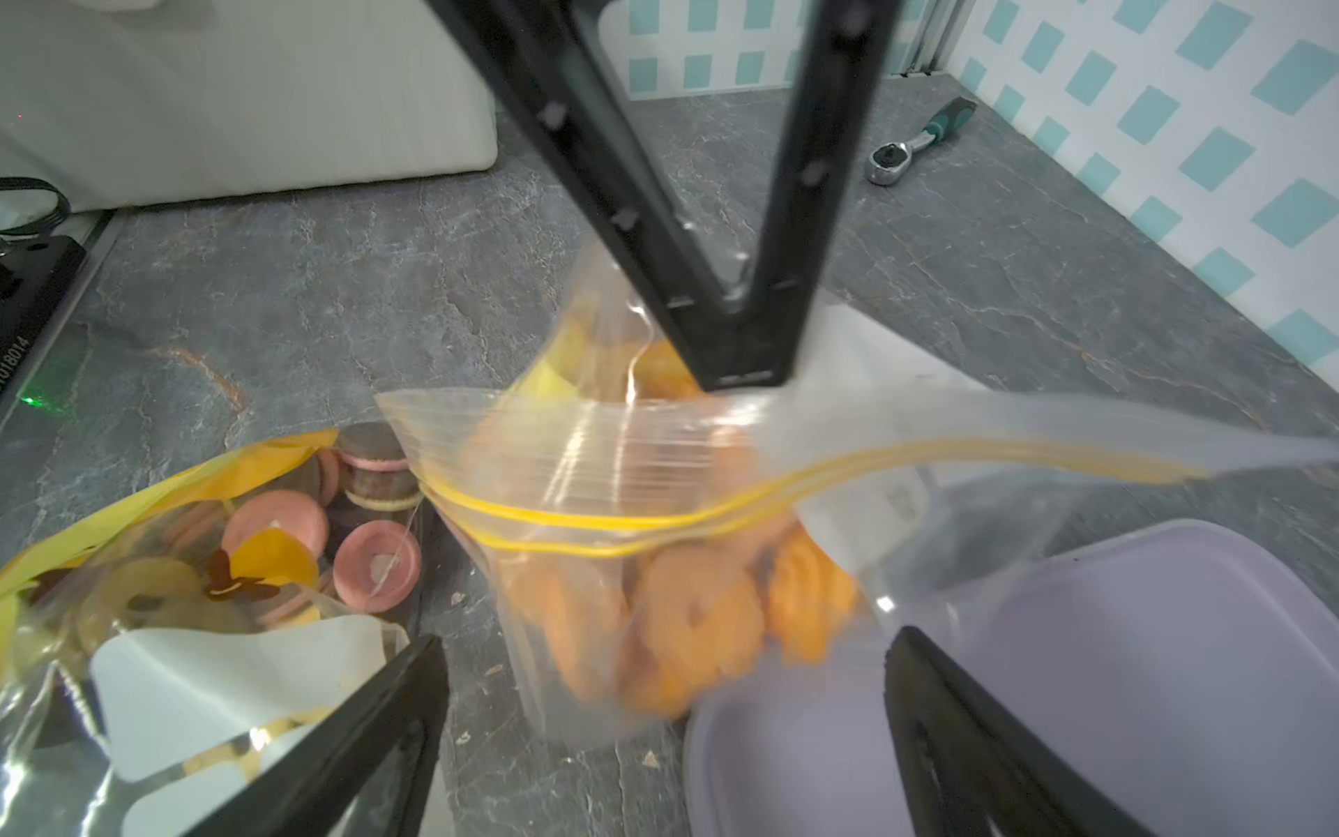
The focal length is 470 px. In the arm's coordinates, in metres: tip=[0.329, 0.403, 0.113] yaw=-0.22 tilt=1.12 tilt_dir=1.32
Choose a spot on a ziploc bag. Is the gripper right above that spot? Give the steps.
Ziploc bag: pixel (183, 640)
Where the gripper would land: (642, 725)
Gap right in the picture ≈ -0.109 m
Gap up in the picture ≈ 0.007 m
Picture right, in the arm's axes = (cos(yaw), sin(yaw)) = (cos(-0.22), sin(-0.22)) = (0.976, -0.218)
Picture up, in the arm's axes = (-sin(yaw), cos(yaw)) = (0.218, 0.976)
Move = gap right · picture right + gap up · picture up = -0.109 · (0.976, -0.218) + 0.007 · (0.218, 0.976) = (-0.105, 0.031) m
Target = tip + move = (0.329, 0.403) + (-0.105, 0.031) = (0.224, 0.434) m
Distance to move = √((-0.105)² + 0.031²) = 0.109 m
Lined up (within 0.02 m)? 0.109 ≥ 0.02, so no
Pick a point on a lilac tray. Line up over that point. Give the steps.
Lilac tray: pixel (1160, 652)
Where the gripper would land: (642, 725)
Gap right in the picture ≈ 0.213 m
Gap up in the picture ≈ 0.025 m
Picture right, in the arm's axes = (cos(yaw), sin(yaw)) = (cos(-0.22), sin(-0.22)) = (0.976, -0.218)
Picture up, in the arm's axes = (-sin(yaw), cos(yaw)) = (0.218, 0.976)
Move = gap right · picture right + gap up · picture up = 0.213 · (0.976, -0.218) + 0.025 · (0.218, 0.976) = (0.213, -0.022) m
Target = tip + move = (0.329, 0.403) + (0.213, -0.022) = (0.542, 0.381) m
Distance to move = √(0.213² + (-0.022)²) = 0.214 m
Lined up before the move (within 0.02 m)? 0.214 ≥ 0.02, so no
